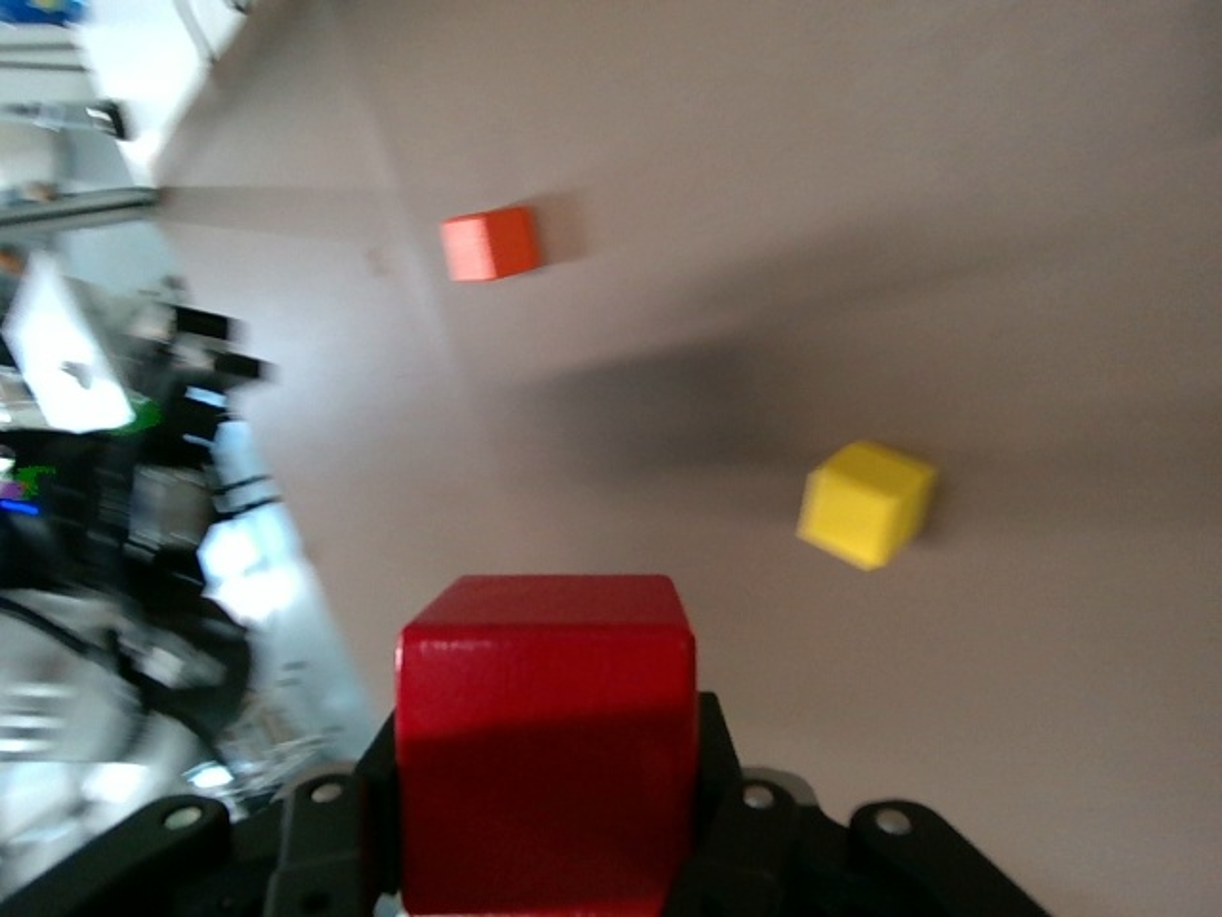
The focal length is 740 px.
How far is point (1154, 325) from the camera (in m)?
0.322
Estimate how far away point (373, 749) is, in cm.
13.1
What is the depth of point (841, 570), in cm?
49.3
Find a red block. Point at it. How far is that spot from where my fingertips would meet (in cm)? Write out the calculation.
Where the fingertips would meet: at (567, 730), depth ≈ 16.4 cm
Red block: at (545, 715), depth ≈ 12.8 cm
Forward = object depth - fingertip depth = 12.8 - 16.4 = -3.6 cm
Right of the fingertips ≈ -0.2 cm
Down from the fingertips ≈ -1.6 cm
Total distance = sqrt(forward^2 + right^2 + down^2) = sqrt((-3.6)^2 + (-0.2)^2 + (-1.6)^2) = 3.9 cm
